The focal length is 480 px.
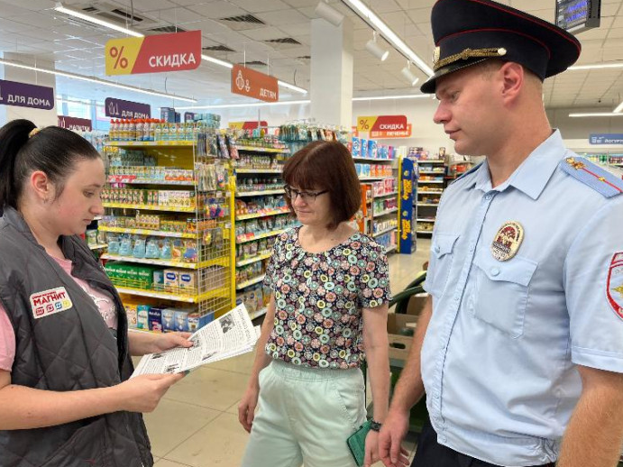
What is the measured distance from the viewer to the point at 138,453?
138cm

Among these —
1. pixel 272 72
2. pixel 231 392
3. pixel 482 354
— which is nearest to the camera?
pixel 482 354

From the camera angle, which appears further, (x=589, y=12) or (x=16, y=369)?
(x=589, y=12)

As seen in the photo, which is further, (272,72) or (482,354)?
(272,72)

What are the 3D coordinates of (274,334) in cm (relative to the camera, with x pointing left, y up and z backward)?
(14, -37, -176)

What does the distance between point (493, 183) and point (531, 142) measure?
137 millimetres

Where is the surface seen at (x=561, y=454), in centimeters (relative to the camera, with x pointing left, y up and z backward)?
(-50, -44, -98)

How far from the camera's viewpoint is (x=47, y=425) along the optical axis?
3.75ft

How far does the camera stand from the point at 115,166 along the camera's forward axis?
204 inches

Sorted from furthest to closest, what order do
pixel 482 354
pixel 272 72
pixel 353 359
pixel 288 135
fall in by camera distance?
pixel 272 72, pixel 288 135, pixel 353 359, pixel 482 354

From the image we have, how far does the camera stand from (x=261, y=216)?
238 inches

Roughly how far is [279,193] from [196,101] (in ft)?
47.4

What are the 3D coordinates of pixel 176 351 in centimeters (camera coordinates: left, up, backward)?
(43, -38, -154)

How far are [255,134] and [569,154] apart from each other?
4.93 meters

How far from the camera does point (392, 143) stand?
58.4ft

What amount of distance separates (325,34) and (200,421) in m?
7.76

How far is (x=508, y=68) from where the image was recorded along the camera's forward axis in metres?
1.09

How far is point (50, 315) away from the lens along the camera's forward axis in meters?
1.16

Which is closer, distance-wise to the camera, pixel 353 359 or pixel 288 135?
pixel 353 359

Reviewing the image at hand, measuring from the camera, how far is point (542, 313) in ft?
3.37

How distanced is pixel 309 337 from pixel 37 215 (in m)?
0.92

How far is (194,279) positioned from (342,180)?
347cm

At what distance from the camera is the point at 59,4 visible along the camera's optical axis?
21.7 feet
